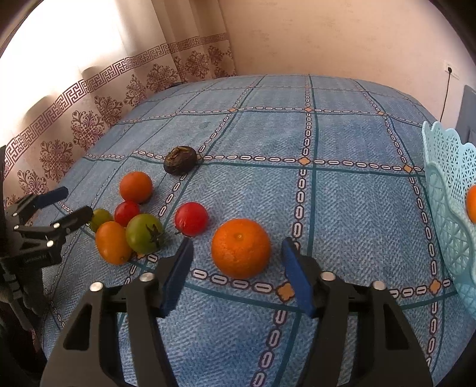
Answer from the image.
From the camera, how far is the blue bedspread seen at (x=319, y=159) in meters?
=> 0.175 meters.
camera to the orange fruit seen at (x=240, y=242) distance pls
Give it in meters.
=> 0.105 meters.
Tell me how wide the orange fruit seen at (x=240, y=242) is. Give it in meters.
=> 0.037 meters.
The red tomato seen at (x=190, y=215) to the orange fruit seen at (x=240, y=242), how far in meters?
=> 0.052 meters.
